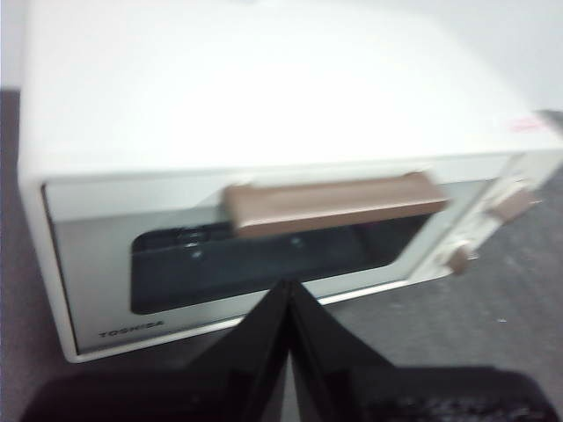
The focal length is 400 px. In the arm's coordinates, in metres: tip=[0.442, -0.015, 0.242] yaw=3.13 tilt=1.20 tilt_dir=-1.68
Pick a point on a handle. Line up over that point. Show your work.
Handle: at (334, 202)
Going straight down, the gripper lands at: (278, 337)
Error right in the image ≈ 0.030 m
Error up in the image ≈ 0.086 m
Image right, in the arm's axes = (cos(yaw), sin(yaw)) = (cos(3.13), sin(3.13)) = (-1.000, 0.012)
Image up, in the arm's axes = (-sin(yaw), cos(yaw)) = (-0.012, -1.000)
Move = error right × image right + error up × image up = 0.030 × (-1.000, 0.012) + 0.086 × (-0.012, -1.000) = (-0.031, -0.086) m
New position = tip + move = (0.442, -0.015) + (-0.031, -0.086) = (0.411, -0.101) m
Length of the move = √((-0.031)² + (-0.086)²) = 0.091 m
Lined up before moving (within 0.02 m)? 0.091 ≥ 0.02, so no
